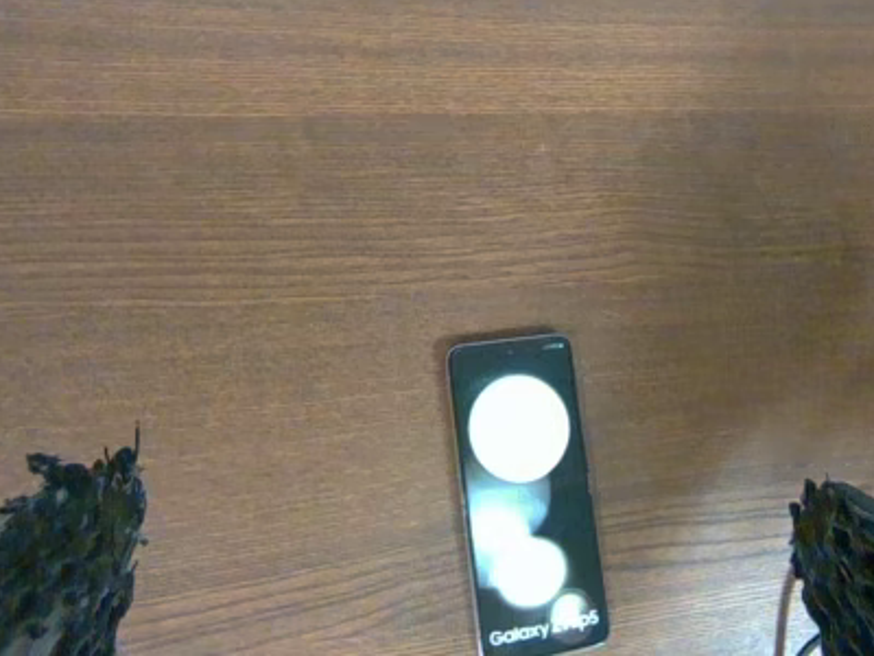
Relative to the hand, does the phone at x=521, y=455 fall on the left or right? right
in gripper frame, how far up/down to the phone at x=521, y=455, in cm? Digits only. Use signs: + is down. 18.9
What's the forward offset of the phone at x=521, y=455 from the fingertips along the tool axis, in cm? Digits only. 22.7
